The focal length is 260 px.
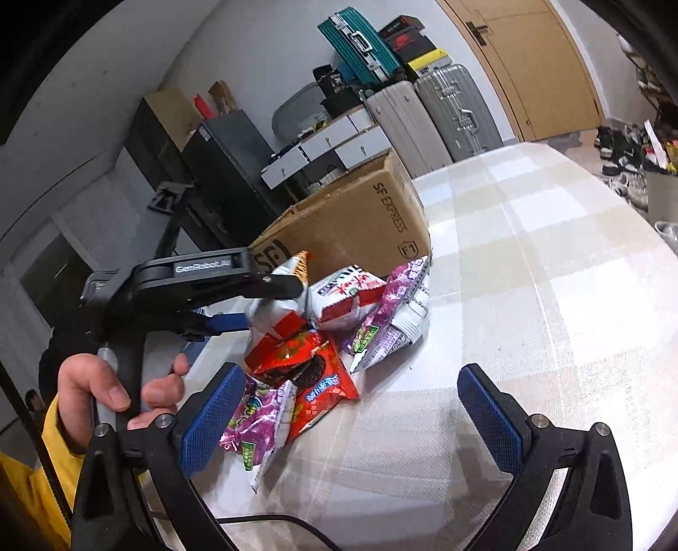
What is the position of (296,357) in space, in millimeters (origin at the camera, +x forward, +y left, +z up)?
(201, 42, -51)

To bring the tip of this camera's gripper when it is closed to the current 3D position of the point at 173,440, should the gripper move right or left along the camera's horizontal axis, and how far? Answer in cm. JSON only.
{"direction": "left", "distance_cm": 5.6}

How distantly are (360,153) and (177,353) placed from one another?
1808 millimetres

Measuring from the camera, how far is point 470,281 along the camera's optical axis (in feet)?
0.770

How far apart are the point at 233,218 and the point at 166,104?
5.625 ft

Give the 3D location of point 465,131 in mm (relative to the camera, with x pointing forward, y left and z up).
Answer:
(1296, -729, 1015)

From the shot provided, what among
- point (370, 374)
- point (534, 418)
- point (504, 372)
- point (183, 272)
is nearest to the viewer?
point (534, 418)

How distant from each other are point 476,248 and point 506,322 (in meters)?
0.109

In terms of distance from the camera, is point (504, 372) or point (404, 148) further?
point (404, 148)

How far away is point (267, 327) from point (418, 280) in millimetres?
127

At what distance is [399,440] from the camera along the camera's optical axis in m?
0.162

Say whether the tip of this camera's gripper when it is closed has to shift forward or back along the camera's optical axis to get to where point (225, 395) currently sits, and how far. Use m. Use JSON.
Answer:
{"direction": "back", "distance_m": 0.037}

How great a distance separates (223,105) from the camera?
1.914 m

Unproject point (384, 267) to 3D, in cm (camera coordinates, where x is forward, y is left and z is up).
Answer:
(27.3, -3.8, 2.6)

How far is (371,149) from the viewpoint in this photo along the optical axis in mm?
1595

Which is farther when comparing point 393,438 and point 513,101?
point 513,101

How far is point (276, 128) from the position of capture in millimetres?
2027

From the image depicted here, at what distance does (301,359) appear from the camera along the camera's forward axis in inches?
7.83

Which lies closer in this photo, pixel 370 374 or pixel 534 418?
pixel 534 418

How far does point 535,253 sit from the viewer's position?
0.207 m

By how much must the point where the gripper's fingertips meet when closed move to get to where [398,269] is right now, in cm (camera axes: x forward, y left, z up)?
(5.6, -3.4, 5.3)

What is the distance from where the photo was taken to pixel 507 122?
149.4 centimetres

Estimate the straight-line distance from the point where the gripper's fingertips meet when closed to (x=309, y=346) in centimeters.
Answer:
8.4

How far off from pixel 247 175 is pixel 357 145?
103.6 cm

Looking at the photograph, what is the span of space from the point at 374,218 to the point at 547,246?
18.1 centimetres

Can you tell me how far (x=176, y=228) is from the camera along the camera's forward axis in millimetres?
164

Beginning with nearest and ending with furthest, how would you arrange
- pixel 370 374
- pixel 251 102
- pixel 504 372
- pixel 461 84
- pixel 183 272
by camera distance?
1. pixel 183 272
2. pixel 504 372
3. pixel 370 374
4. pixel 461 84
5. pixel 251 102
